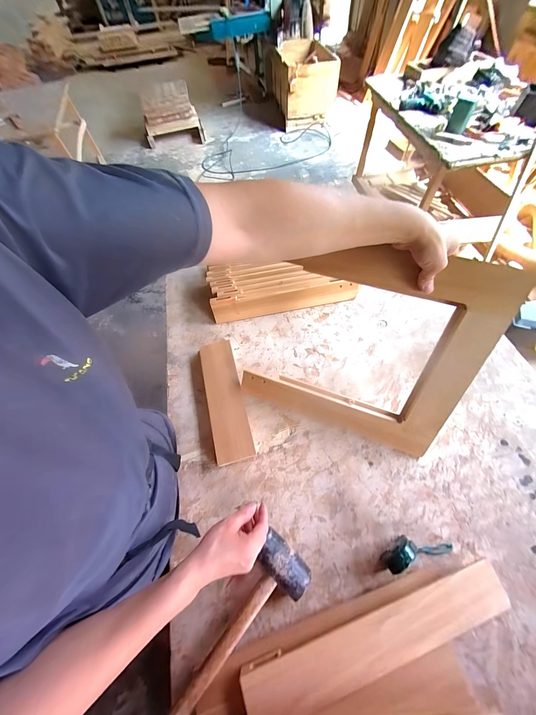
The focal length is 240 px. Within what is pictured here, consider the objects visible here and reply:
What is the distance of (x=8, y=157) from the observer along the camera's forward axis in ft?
0.551

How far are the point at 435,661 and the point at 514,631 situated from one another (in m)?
0.151

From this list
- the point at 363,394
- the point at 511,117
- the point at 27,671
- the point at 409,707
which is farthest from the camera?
the point at 511,117

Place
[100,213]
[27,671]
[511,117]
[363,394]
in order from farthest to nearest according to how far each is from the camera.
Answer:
[511,117] > [363,394] > [27,671] > [100,213]

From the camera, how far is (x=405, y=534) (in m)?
0.483

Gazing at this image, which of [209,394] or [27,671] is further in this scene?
[209,394]

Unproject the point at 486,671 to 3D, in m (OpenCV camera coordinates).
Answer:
(0.358, 0.514, 0.397)

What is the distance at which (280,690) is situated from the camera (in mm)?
373

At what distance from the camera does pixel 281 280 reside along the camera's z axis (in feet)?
2.467

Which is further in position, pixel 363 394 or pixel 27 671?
pixel 363 394

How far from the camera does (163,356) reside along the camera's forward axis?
177.0cm

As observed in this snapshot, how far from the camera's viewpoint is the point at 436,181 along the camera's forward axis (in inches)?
56.29

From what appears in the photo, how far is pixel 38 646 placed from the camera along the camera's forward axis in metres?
0.284

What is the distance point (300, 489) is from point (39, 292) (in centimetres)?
54.0

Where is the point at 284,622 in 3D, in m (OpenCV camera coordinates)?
(0.029, 0.467, 0.435)

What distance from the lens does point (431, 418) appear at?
0.499 m

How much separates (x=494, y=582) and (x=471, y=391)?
1.237 ft

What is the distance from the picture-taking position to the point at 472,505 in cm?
50.2

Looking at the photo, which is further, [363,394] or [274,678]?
[363,394]

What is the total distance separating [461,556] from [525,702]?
7.09 inches

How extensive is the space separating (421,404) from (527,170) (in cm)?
180.5

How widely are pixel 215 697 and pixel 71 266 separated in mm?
632

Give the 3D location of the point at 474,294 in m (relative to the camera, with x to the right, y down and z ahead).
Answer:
(0.339, -0.103, 0.394)
